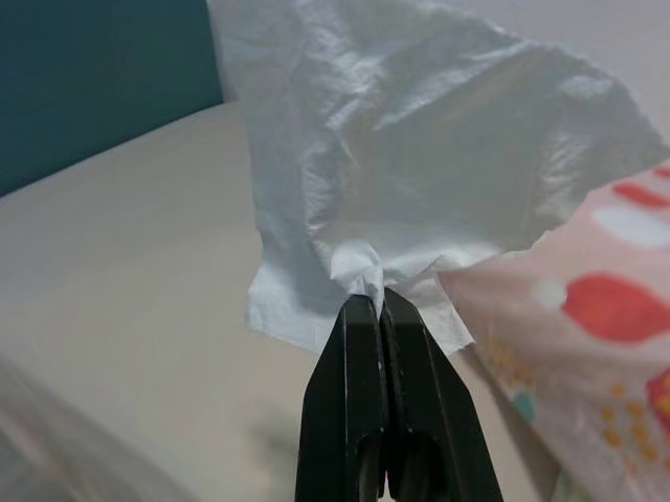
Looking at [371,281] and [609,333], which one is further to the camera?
[609,333]

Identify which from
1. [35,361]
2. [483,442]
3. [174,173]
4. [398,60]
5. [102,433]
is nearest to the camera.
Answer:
[483,442]

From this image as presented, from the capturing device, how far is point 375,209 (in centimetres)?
11.2

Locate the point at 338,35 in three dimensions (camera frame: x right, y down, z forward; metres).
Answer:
(0.000, -0.047, 0.094)

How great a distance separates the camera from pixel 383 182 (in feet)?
0.36

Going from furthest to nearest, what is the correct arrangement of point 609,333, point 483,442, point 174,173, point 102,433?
point 174,173, point 102,433, point 609,333, point 483,442

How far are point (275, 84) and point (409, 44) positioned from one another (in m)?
0.03

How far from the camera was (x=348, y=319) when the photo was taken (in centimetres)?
8.9

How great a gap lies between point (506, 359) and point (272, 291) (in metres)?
0.27

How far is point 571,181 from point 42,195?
36.51 inches

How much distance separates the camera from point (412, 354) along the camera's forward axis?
0.256 feet

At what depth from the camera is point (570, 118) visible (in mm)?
91

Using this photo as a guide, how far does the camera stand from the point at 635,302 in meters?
0.28

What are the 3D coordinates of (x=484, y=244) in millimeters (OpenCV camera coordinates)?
(40, 0, 115)

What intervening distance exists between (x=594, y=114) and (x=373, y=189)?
51mm

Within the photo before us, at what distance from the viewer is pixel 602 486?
0.27 m

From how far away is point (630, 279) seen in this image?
0.979ft

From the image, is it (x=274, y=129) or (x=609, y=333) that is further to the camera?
(x=609, y=333)

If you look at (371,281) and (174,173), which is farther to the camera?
(174,173)

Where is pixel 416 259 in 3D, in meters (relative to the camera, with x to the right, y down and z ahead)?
(0.021, 0.004, 0.112)

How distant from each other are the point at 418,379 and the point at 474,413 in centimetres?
1.1

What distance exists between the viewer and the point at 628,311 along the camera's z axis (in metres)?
0.28

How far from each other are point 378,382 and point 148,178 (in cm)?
83.4
